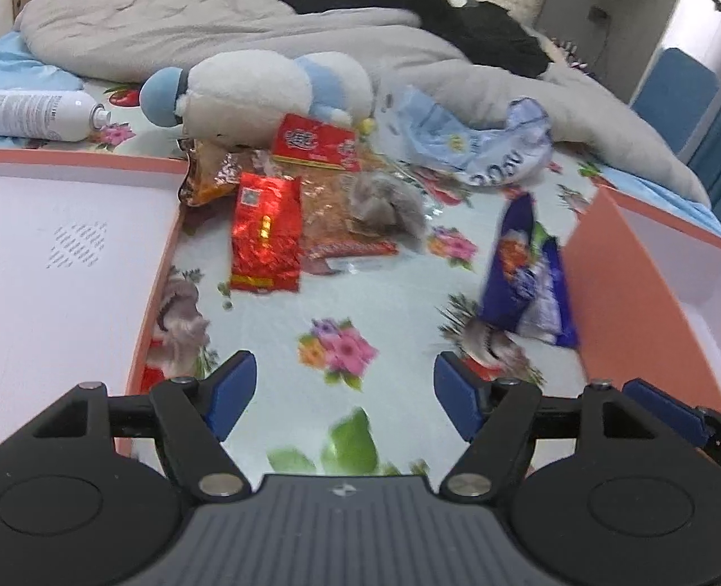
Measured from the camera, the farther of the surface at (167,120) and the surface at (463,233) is the surface at (463,233).
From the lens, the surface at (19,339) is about 9 in away.
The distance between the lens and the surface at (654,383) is 10 in.
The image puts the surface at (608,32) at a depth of 61 in.
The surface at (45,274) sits 10 in from the camera.
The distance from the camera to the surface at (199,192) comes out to 13 in.
